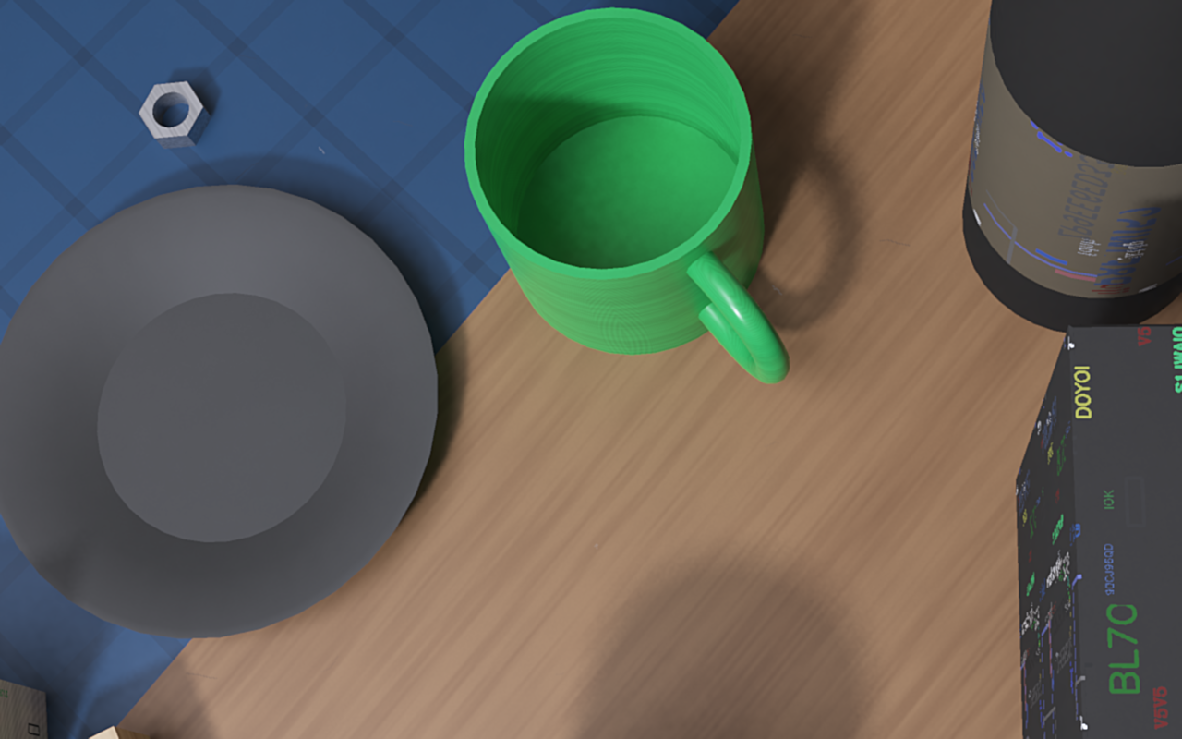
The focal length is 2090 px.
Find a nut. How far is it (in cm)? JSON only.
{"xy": [167, 100], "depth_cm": 70.7}
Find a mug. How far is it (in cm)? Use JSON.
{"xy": [625, 187], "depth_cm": 67.9}
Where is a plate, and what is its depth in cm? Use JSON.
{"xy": [212, 411], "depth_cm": 67.7}
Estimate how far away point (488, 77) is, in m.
0.610
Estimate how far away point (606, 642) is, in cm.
64.5
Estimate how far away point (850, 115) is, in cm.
67.9
